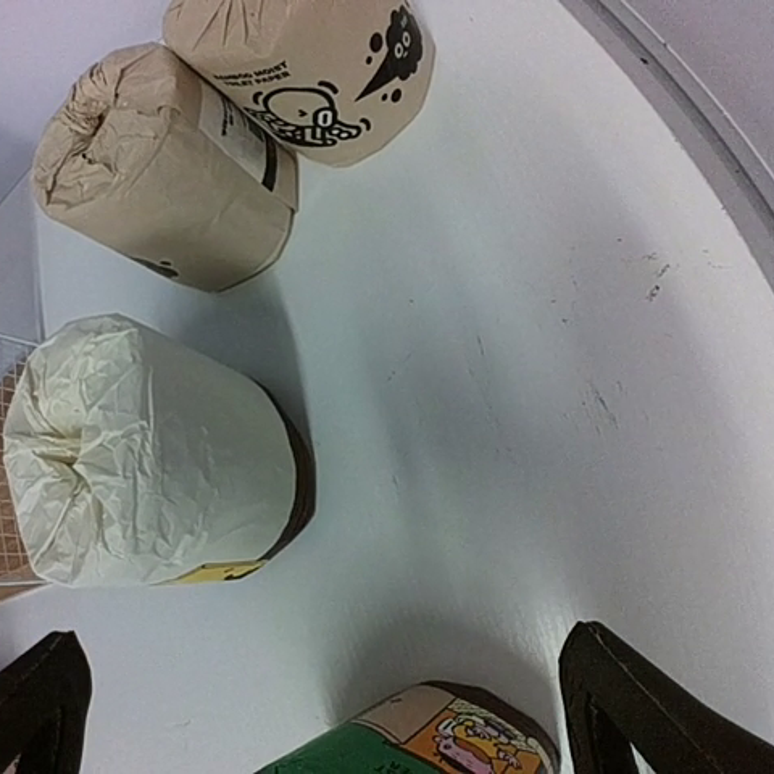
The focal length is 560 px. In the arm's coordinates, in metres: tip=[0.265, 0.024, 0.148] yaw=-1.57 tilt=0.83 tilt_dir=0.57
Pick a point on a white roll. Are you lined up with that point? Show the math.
White roll: pixel (152, 453)
Where the gripper would land if lowered straight down: (504, 567)
Error right in the picture ≈ -0.093 m
Error up in the picture ≈ 0.048 m
Picture right, in the arm's axes = (cos(yaw), sin(yaw)) = (cos(-1.57), sin(-1.57)) = (0.001, -1.000)
Picture up, in the arm's axes = (-sin(yaw), cos(yaw)) = (1.000, 0.001)
Move = error right × picture right + error up × picture up = -0.093 × (0.001, -1.000) + 0.048 × (1.000, 0.001) = (0.048, 0.093) m
New position = tip + move = (0.265, 0.024) + (0.048, 0.093) = (0.313, 0.117) m
Length of the move = √(0.048² + 0.093²) = 0.105 m
Lined up (within 0.02 m)? 0.105 ≥ 0.02, so no
